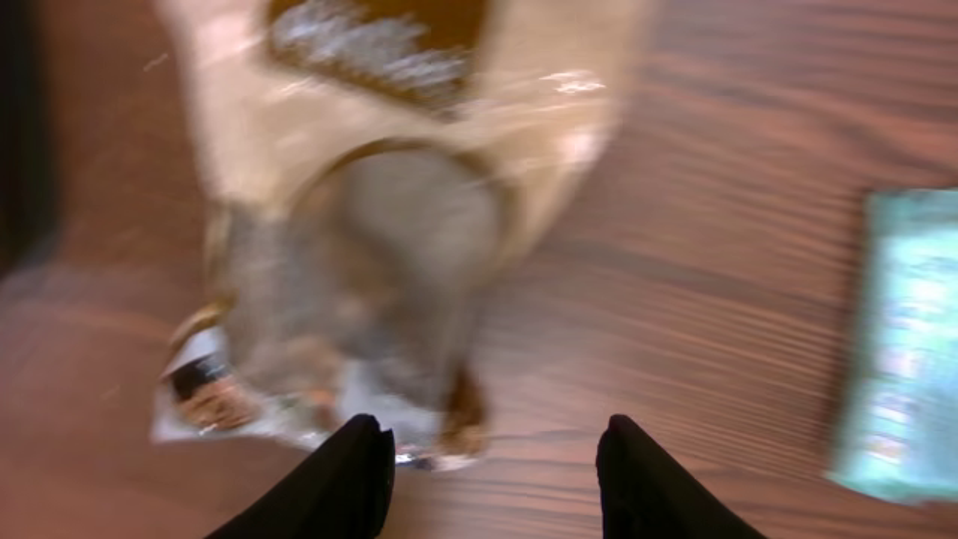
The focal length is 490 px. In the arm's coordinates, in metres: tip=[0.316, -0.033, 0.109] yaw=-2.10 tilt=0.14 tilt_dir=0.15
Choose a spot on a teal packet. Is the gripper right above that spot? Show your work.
Teal packet: pixel (895, 442)
Spot straight below the gripper: (503, 260)
Offset right in the picture ≈ 0.156 m
Offset up in the picture ≈ -0.061 m
Picture right, in the arm's axes = (cos(yaw), sin(yaw)) = (cos(-2.10), sin(-2.10)) = (-0.505, -0.863)
Picture up, in the arm's axes = (-sin(yaw), cos(yaw)) = (0.863, -0.505)
Move = offset right × picture right + offset up × picture up = 0.156 × (-0.505, -0.863) + (-0.061) × (0.863, -0.505) = (-0.131, -0.104) m
New position = tip + move = (0.316, -0.033) + (-0.131, -0.104) = (0.185, -0.137) m
Length of the move = √((-0.131)² + (-0.104)²) = 0.167 m
Lined up (within 0.02 m)? 0.167 ≥ 0.02, so no
